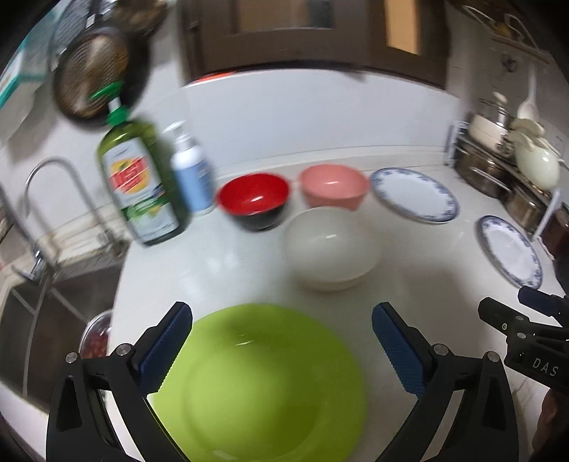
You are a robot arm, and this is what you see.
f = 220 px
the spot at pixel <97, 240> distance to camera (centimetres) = 39.0
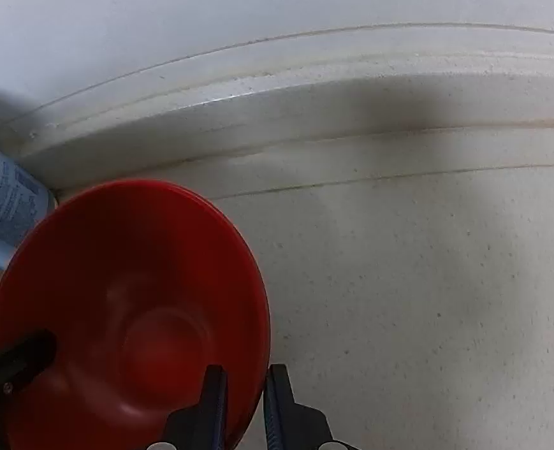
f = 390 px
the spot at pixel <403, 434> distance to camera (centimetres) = 14.4
